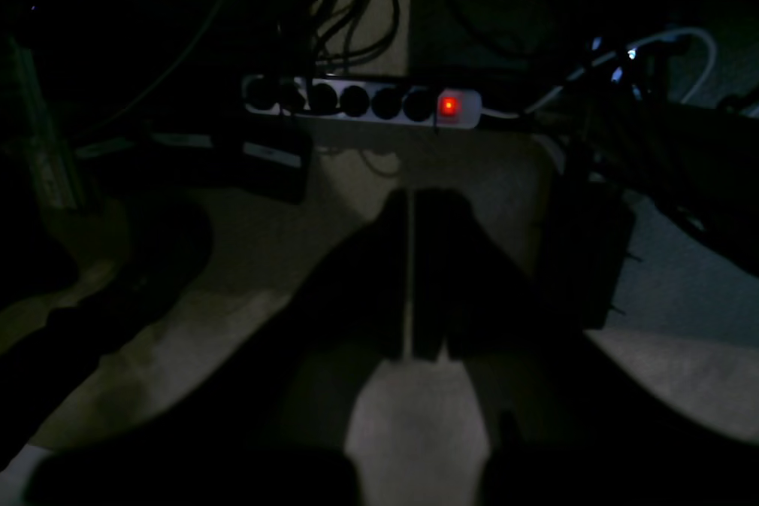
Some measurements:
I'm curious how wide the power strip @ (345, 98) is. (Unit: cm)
roughly 4.8 cm
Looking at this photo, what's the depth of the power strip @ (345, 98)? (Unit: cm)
roughly 52.5 cm
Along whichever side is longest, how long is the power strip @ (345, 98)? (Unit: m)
roughly 0.312 m
